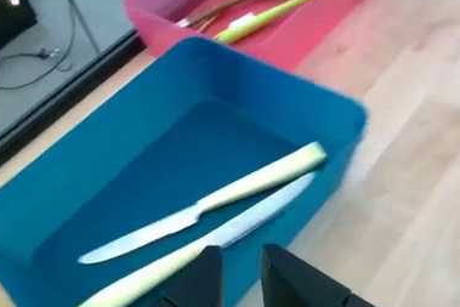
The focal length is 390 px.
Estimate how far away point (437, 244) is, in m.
0.274
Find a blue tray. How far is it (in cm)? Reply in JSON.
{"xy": [213, 114], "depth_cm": 38.3}
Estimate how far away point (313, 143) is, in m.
0.322
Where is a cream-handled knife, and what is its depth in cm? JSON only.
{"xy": [290, 166], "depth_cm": 31.5}
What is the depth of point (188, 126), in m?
0.384
